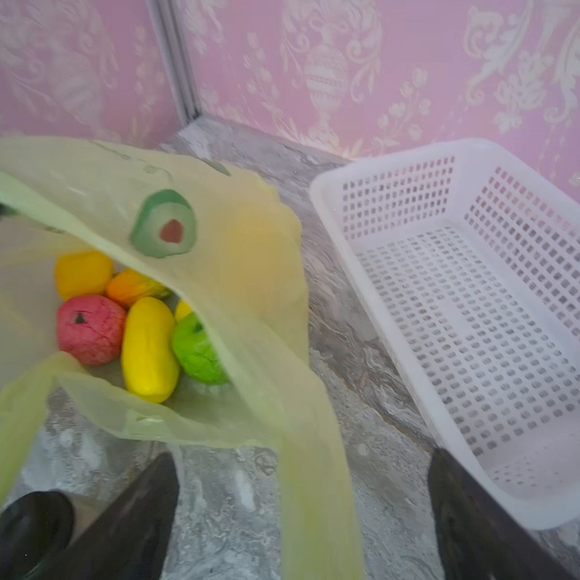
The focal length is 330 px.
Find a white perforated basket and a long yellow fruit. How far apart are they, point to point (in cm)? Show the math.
White perforated basket: pixel (579, 377), depth ≈ 34.5 cm
Long yellow fruit: pixel (148, 359), depth ≈ 31.6 cm
Gap across the image ≈ 44.5 cm
Depth gap = 34.5 - 31.6 = 2.9 cm
Total distance = √(gap across the image² + depth gap²) = √(44.5² + 2.9²) = 44.6 cm
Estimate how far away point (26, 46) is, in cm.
45.7
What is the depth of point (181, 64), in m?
0.654
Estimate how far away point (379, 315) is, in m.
0.272
